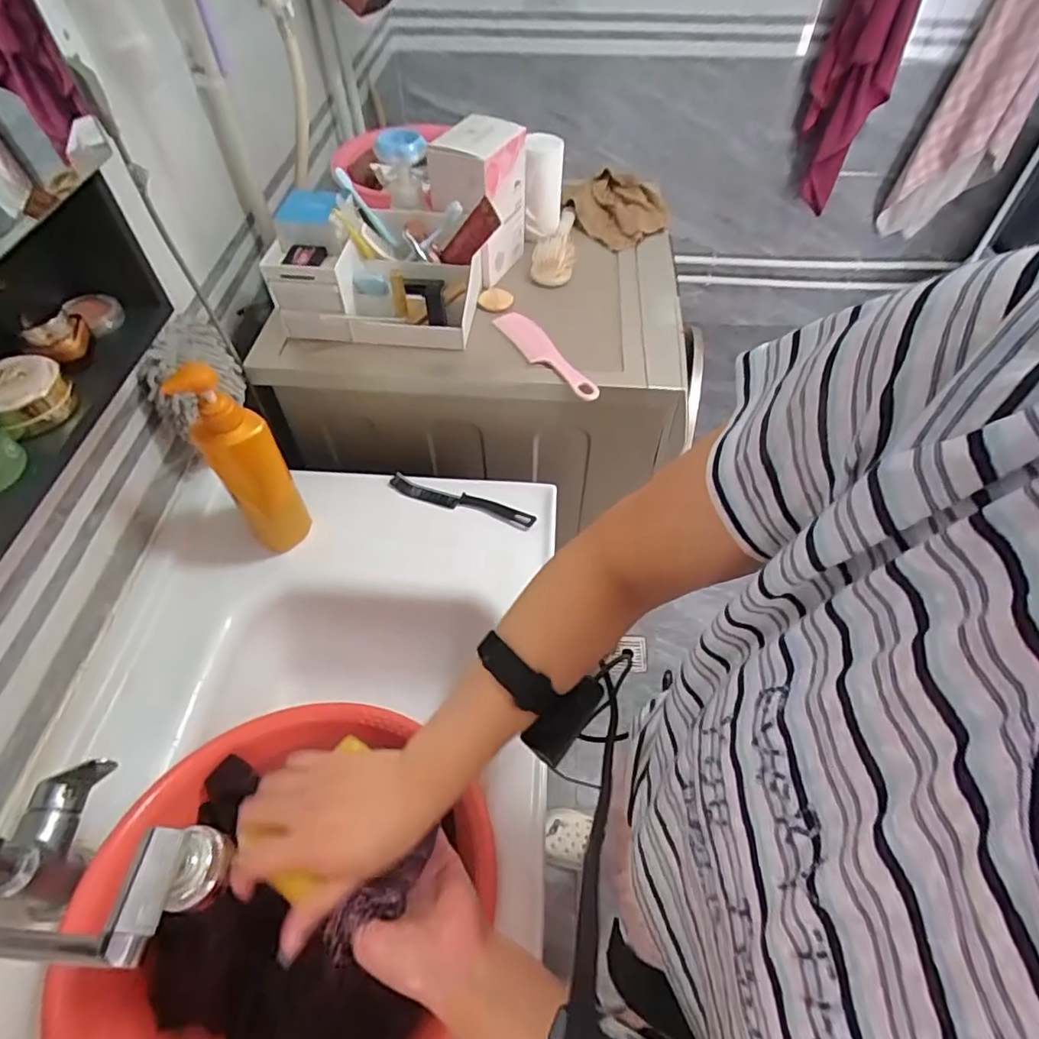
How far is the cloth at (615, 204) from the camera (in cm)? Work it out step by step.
Edges: (578, 229), (657, 188)
Real span parallel to the image plane ≈ 15.0 cm
Span in pixels = √((657 − 578)² + (229 − 188)²) = 89 px
Focal length ≈ 590 px
Distance = focal length × real span / span in pixels = 590 × 15.0 / 89 = 99.4 cm
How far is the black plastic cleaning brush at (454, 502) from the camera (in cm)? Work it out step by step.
Edges: (389, 482), (535, 523)
Real span parallel to the image plane ≈ 21.0 cm
Span in pixels = √((535 − 389)² + (523 − 482)²) = 152 px
Distance = focal length × real span / span in pixels = 590 × 21.0 / 152 = 81.5 cm
